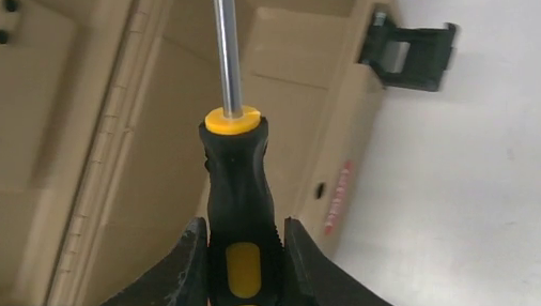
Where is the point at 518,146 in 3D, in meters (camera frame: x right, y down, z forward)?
(0.240, -0.006, 0.456)

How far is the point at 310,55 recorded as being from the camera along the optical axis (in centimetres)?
56.5

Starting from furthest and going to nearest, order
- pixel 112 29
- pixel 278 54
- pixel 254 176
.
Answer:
pixel 278 54 > pixel 112 29 > pixel 254 176

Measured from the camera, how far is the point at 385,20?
376mm

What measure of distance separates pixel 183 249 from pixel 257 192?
2.7cm

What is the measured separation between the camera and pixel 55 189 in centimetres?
45.6

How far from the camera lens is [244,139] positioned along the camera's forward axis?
116 mm

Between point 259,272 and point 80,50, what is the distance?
1.284 ft

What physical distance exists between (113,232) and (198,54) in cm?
21.7

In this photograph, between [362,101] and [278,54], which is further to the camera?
[278,54]

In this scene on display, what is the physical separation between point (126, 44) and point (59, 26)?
2.59 inches

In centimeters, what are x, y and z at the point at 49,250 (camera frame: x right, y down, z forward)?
(-22.3, 9.9, 45.3)

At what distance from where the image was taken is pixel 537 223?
1.440 ft

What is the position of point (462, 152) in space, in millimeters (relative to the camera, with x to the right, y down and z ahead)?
(195, 0, 477)

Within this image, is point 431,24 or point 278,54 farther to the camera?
point 278,54

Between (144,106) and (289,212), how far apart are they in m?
0.206

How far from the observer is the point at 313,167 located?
0.362 metres

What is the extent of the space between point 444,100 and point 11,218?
17.78 inches

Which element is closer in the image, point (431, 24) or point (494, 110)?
point (494, 110)

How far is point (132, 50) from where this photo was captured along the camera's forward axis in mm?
464

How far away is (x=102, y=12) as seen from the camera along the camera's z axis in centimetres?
45.7

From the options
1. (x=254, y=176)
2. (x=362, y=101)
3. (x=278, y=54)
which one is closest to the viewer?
(x=254, y=176)

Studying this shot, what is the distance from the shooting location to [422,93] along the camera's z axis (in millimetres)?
502
